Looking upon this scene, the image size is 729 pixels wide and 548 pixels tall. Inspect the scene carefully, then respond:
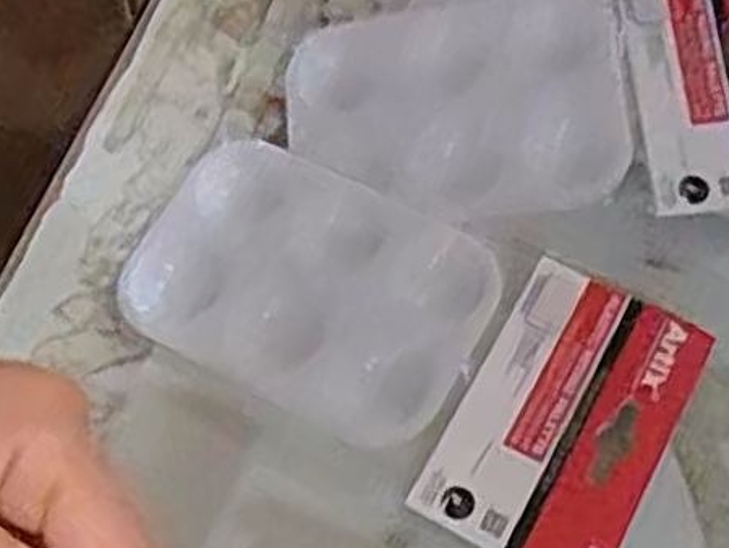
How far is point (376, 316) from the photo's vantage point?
0.379 m

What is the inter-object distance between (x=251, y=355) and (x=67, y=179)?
0.116 metres

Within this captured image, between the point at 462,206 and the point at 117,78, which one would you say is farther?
the point at 117,78

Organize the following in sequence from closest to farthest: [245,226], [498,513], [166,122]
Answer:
[498,513] < [245,226] < [166,122]

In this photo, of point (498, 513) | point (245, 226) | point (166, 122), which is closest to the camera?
point (498, 513)

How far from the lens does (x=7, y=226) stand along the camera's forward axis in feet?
1.964

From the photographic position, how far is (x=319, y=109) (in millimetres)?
426

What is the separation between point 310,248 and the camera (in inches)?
15.41

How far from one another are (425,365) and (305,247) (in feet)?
0.200

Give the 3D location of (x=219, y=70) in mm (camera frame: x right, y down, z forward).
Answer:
(-61, -86, 464)

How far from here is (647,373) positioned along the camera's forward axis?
1.209ft

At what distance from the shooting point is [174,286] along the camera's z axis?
0.394 meters

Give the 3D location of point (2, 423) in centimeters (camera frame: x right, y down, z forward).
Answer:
(-7.3, 3.0, 22.4)

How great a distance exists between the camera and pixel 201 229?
403 mm

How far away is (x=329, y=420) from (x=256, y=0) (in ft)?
0.691

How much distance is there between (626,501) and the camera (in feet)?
1.167

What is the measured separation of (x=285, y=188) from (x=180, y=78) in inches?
3.57

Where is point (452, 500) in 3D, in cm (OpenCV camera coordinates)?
(2.8, 7.1, 35.3)

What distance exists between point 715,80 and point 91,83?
309 millimetres

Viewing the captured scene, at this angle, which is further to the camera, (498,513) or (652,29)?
(652,29)

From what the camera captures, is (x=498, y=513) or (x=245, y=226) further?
(x=245, y=226)

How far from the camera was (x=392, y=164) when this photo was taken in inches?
16.05

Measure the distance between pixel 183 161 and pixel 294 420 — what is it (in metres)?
0.129
